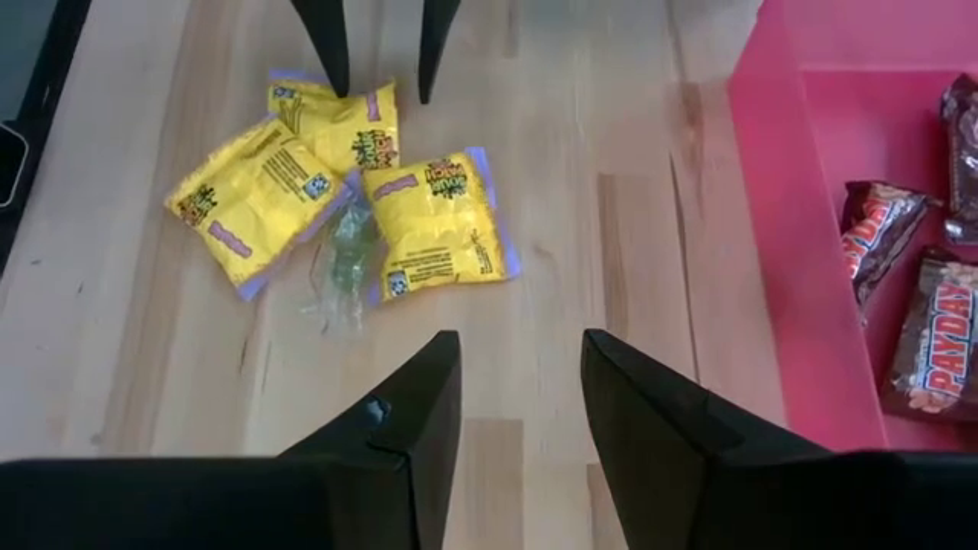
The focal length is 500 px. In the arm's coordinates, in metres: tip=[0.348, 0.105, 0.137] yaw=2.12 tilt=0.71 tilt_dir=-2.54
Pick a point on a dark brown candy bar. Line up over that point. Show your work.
Dark brown candy bar: at (884, 213)
Where the gripper would land: (519, 411)
Error right in the picture: about 0.180 m
Error up in the picture: about 0.091 m
Picture right, in the arm's axes = (cos(yaw), sin(yaw)) = (cos(2.12), sin(2.12)) = (-0.522, 0.853)
Picture up, in the arm's axes = (-sin(yaw), cos(yaw)) = (-0.853, -0.522)
Move = error right * picture right + error up * picture up = 0.180 * (-0.522, 0.853) + 0.091 * (-0.853, -0.522) = (-0.172, 0.106) m
New position = tip + move = (0.348, 0.105) + (-0.172, 0.106) = (0.176, 0.211) m
Length of the move = sqrt((-0.172)^2 + 0.106^2) = 0.202 m
Lined up before the move (within 0.02 m)? 0.202 >= 0.02, so no
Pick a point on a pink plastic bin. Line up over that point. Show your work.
Pink plastic bin: at (850, 66)
Where the gripper would land: (519, 411)
Error right in the picture: about 0.210 m
Error up in the picture: about 0.207 m
Picture right, in the arm's axes = (cos(yaw), sin(yaw)) = (cos(2.12), sin(2.12)) = (-0.522, 0.853)
Picture up, in the arm's axes = (-sin(yaw), cos(yaw)) = (-0.853, -0.522)
Move = error right * picture right + error up * picture up = 0.210 * (-0.522, 0.853) + 0.207 * (-0.853, -0.522) = (-0.286, 0.071) m
New position = tip + move = (0.348, 0.105) + (-0.286, 0.071) = (0.062, 0.176) m
Length of the move = sqrt((-0.286)^2 + 0.071^2) = 0.295 m
Lined up before the move (within 0.02 m)? 0.295 >= 0.02, so no
